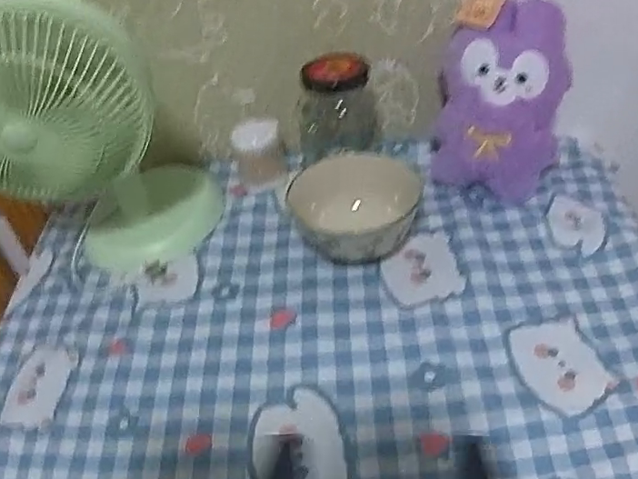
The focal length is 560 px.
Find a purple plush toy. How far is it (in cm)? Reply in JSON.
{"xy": [504, 74], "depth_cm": 52.1}
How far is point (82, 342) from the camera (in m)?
0.496
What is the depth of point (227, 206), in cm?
61.4
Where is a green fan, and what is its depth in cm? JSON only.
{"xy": [40, 99], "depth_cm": 35.0}
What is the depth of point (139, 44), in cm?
54.0
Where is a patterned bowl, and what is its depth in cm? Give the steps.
Position in the image: (353, 206)
Edge pixels: (287, 208), (417, 208)
Size in pixels = 417 - 287 = 130 px
True size ~ 12.1 cm
Depth = focal length * true size / size in pixels = 560 * 12.1 / 130 = 52.1 cm
